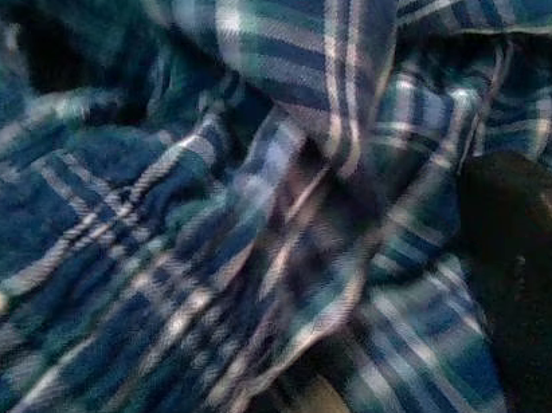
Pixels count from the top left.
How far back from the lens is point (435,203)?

Maybe 9.9 centimetres.

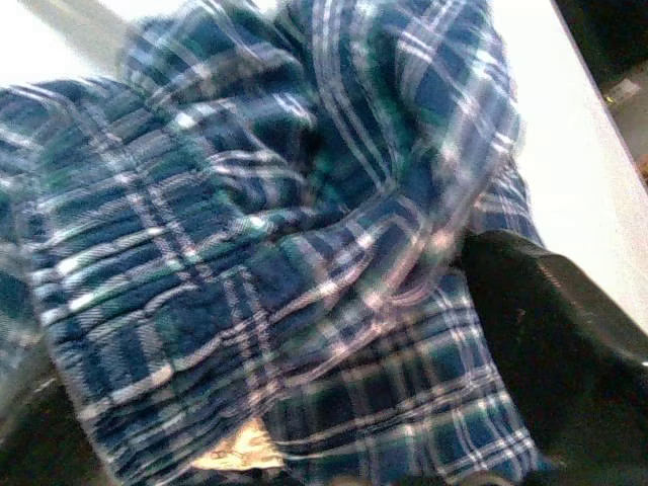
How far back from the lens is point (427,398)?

Maybe 10.6 centimetres.

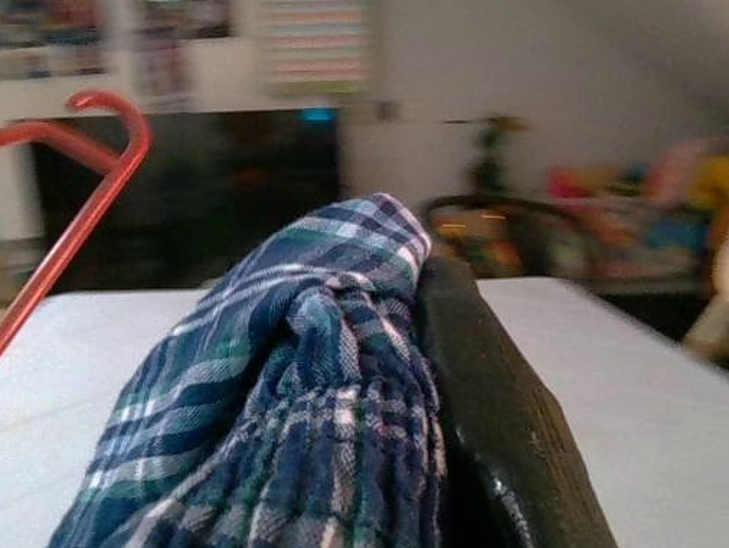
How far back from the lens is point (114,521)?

Maybe 6.9 centimetres.

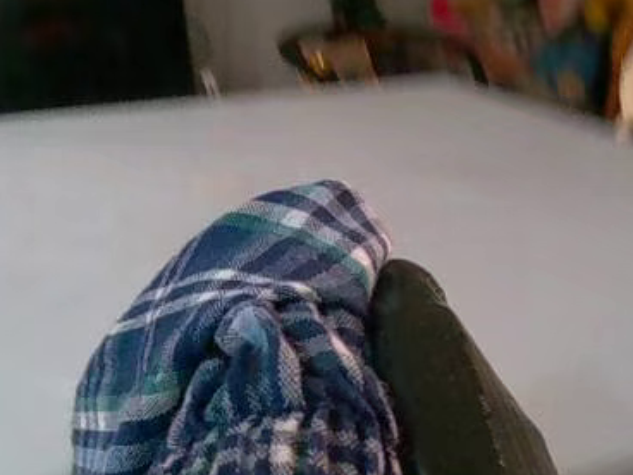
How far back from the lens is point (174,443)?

Maybe 7.0 centimetres.

